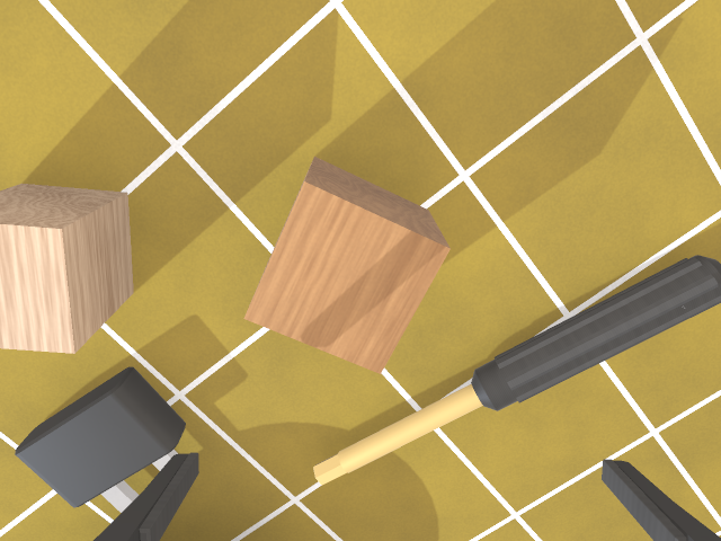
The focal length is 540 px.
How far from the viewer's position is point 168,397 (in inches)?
6.89

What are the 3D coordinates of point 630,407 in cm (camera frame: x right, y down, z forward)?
(9.0, 4.6, 18.0)

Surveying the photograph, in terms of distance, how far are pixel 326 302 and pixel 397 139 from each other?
52 mm

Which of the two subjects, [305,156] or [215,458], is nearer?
[305,156]

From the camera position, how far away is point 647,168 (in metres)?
0.152

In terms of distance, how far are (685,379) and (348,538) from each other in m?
0.129

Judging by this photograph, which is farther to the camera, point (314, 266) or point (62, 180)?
point (62, 180)

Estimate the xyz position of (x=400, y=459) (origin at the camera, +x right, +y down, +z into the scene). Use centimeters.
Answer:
(1.4, 6.5, 18.6)

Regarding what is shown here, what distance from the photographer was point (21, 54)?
138 millimetres

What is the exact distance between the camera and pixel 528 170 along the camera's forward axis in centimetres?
15.2

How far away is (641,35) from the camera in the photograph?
140 mm

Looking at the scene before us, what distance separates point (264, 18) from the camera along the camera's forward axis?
13.7cm

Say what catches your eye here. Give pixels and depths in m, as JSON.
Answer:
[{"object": "plug", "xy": [104, 441], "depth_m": 0.163}, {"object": "block", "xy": [348, 267], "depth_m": 0.122}, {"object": "screwdriver", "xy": [553, 356], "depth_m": 0.157}]

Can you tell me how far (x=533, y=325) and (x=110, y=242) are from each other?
126 mm

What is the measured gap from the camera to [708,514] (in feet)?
0.647

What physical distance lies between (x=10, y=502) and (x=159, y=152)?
0.138m

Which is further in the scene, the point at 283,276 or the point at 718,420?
the point at 718,420

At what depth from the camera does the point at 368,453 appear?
6.73 inches
